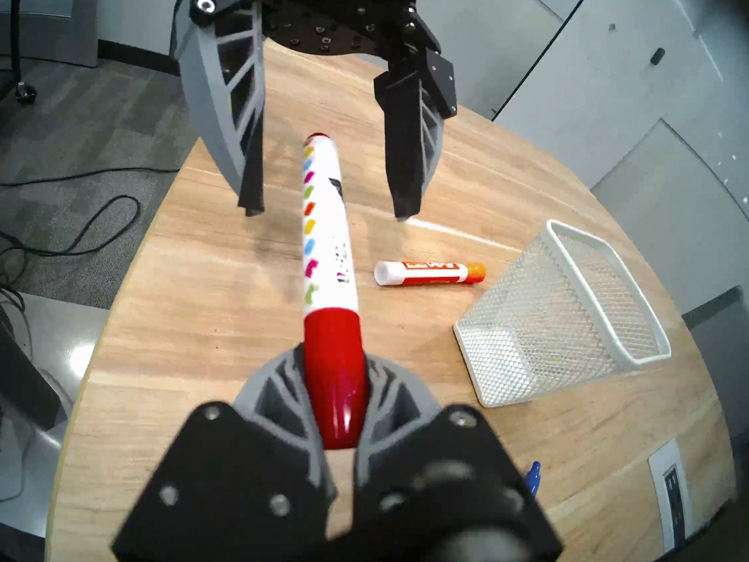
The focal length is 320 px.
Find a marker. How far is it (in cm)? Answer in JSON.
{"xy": [335, 367], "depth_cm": 8.3}
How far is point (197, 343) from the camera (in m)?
0.17
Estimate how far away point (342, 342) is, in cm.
8.6
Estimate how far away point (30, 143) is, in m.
1.03
